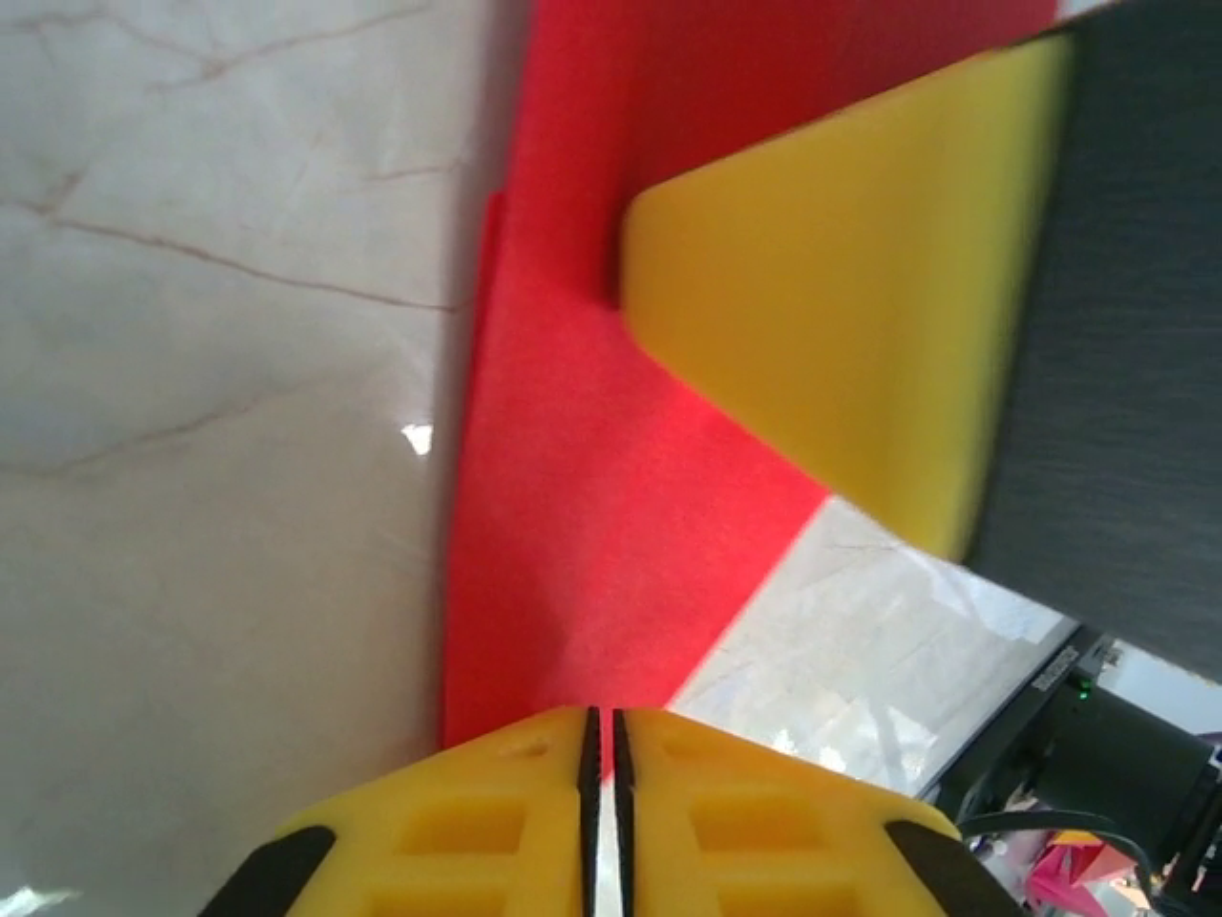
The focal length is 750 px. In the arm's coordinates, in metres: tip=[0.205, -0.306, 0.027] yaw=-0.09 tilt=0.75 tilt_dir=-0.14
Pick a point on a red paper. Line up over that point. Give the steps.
Red paper: at (592, 497)
Going straight down, the gripper lands at: (546, 694)
Offset right in the picture ≈ 0.009 m
Offset up in the picture ≈ 0.028 m
Picture right, in the arm's axes = (cos(yaw), sin(yaw)) = (cos(-0.09), sin(-0.09)) = (0.996, -0.090)
Picture up, in the arm's axes = (-sin(yaw), cos(yaw)) = (0.090, 0.996)
Move = offset right × picture right + offset up × picture up = 0.009 × (0.996, -0.090) + 0.028 × (0.090, 0.996) = (0.011, 0.027) m
Goal = tip + move = (0.205, -0.306) + (0.011, 0.027) = (0.216, -0.279) m
Distance to move = √(0.011² + 0.027²) = 0.029 m
Lined up to begin with (within 0.02 m)? 0.029 ≥ 0.02, so no
